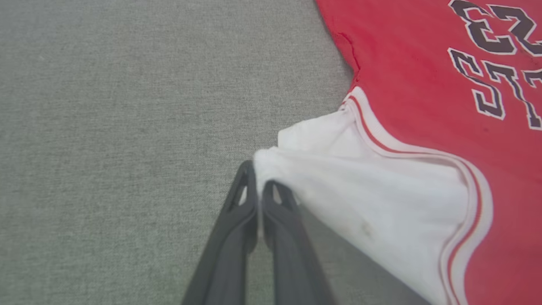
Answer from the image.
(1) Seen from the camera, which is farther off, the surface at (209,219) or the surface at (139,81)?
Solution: the surface at (139,81)
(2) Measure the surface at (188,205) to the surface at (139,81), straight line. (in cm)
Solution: 9.9 centimetres
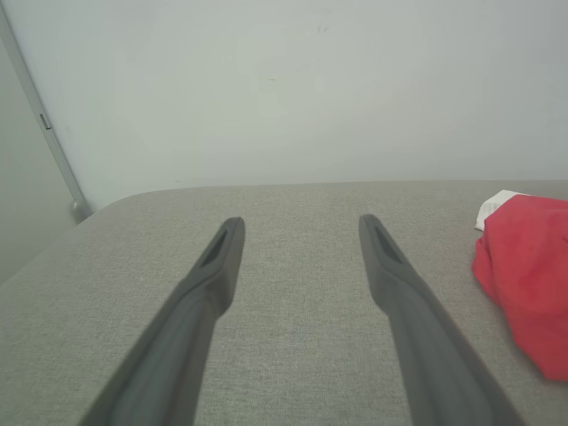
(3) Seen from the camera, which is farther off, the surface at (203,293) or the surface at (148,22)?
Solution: the surface at (148,22)
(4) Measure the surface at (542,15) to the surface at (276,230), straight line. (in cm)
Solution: 66.1 centimetres
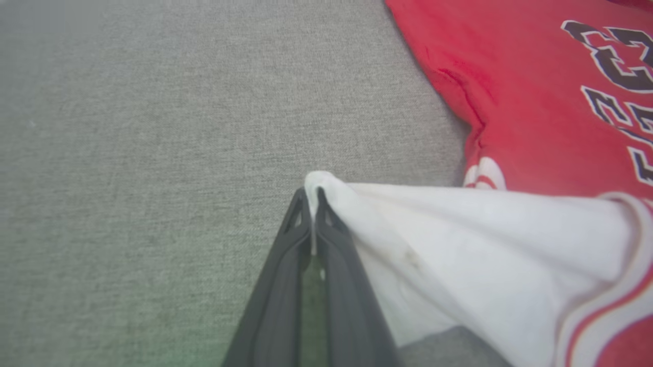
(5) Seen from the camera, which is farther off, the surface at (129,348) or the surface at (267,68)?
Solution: the surface at (267,68)
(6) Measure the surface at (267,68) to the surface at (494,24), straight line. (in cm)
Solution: 17.2 centimetres
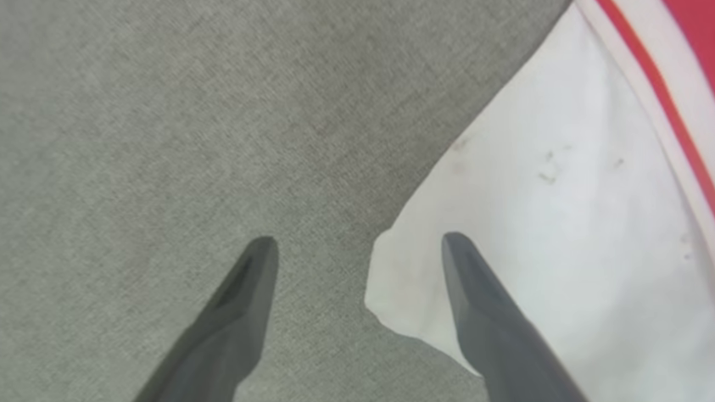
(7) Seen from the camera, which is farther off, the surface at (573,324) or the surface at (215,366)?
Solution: the surface at (573,324)
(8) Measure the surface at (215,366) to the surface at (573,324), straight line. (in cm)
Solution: 12.5 centimetres
